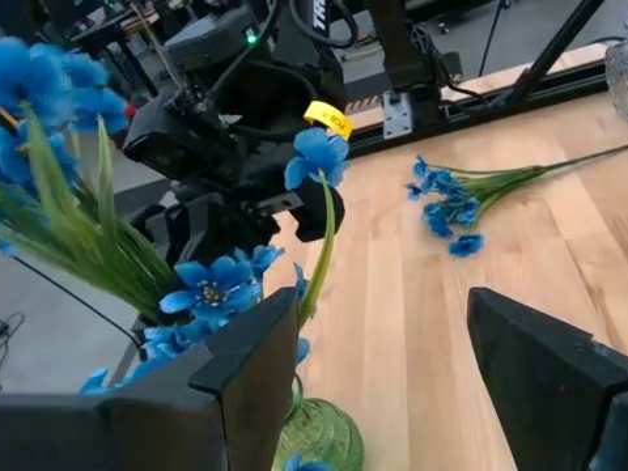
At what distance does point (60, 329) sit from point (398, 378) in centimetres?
260.4

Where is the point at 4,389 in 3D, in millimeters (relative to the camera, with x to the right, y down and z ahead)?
(-1582, 791, 2282)

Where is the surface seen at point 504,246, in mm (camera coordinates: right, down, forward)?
(229, 13, 491)

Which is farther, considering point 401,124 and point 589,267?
point 401,124

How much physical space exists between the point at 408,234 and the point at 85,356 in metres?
2.172

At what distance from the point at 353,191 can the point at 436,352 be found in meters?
0.346

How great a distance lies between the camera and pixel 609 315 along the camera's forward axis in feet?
1.241

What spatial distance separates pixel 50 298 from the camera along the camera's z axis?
9.213 ft

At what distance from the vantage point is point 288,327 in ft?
0.293

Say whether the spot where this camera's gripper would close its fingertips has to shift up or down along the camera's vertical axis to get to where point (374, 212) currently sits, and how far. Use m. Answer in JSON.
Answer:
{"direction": "up", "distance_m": 0.055}

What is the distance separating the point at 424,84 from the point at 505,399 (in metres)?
0.668

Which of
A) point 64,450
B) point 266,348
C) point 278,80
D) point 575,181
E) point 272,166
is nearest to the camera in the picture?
point 64,450

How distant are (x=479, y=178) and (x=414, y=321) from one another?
236 millimetres

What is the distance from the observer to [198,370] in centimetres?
6.6

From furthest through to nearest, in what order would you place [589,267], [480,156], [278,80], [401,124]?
1. [401,124]
2. [480,156]
3. [589,267]
4. [278,80]

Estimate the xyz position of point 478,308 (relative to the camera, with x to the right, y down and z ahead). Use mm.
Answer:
(41, 18, 102)

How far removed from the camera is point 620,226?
445 millimetres

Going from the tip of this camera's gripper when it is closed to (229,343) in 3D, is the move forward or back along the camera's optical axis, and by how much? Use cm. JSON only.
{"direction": "back", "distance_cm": 3.3}

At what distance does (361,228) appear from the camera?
2.052 feet

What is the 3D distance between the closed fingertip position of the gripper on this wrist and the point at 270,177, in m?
0.170

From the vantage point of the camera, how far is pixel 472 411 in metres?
0.367

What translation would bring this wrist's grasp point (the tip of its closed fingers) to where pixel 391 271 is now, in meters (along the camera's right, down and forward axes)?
(0.082, 0.026, 0.429)

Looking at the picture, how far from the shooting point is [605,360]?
6.3 cm

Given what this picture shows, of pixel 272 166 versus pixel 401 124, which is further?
pixel 401 124

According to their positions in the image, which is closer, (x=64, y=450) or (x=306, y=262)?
(x=64, y=450)

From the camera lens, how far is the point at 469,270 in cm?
48.6

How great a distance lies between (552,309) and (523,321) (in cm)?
38.6
